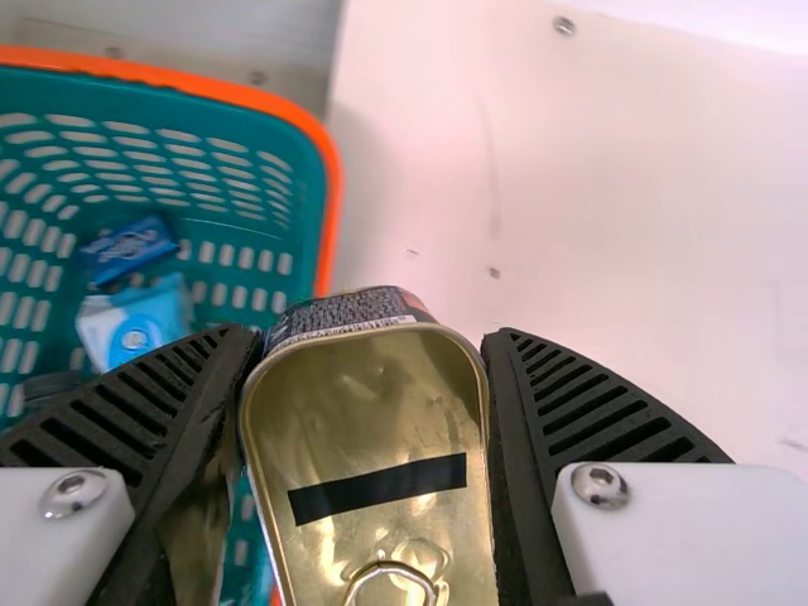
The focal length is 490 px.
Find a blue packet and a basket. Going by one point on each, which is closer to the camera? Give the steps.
Blue packet: pixel (121, 251), depth: about 42.3 cm
Basket: pixel (110, 142), depth: about 34.3 cm
Depths: 34.3 < 42.3
Answer: basket
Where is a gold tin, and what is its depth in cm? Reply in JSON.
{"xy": [362, 548], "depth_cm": 10.9}
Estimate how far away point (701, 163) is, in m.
0.382
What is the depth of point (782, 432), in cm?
35.6
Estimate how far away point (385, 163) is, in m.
0.346
